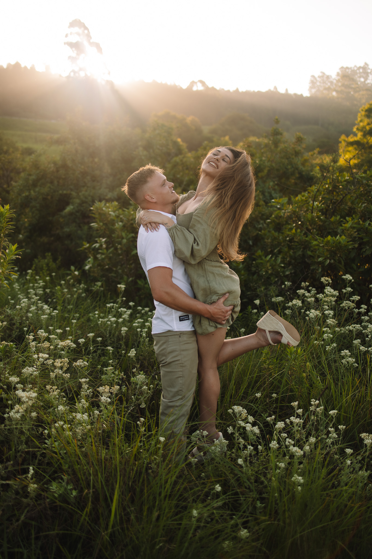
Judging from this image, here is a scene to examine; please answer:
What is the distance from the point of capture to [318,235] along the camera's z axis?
465cm

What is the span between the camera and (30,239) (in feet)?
27.1

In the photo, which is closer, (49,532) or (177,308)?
(49,532)

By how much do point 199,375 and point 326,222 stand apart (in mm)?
3157

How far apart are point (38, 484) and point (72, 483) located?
0.16 m

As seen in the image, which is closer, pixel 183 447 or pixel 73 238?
pixel 183 447

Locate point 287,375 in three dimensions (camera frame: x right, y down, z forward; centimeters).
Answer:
(86, 81, 285)

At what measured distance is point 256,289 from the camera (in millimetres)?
4750

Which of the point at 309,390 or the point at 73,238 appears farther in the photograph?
the point at 73,238

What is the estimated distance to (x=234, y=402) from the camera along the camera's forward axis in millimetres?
2697

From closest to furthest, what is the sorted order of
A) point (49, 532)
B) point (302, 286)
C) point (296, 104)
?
point (49, 532), point (302, 286), point (296, 104)

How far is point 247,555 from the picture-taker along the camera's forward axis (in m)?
1.53

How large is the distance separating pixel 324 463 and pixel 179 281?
1.44 metres

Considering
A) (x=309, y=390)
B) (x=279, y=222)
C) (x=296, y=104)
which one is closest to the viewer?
(x=309, y=390)

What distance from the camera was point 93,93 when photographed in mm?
19141

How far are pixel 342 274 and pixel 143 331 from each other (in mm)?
2550

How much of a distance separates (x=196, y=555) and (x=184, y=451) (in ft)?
1.80

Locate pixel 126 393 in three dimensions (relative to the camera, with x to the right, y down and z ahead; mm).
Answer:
(-470, 902, 2664)

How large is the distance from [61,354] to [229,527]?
2.22 metres

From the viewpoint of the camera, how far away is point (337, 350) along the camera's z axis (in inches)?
131

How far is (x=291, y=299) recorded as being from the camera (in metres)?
4.32

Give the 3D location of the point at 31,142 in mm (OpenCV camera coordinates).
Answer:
(-15006, -13270, 32781)

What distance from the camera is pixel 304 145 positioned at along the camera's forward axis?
9.39 m
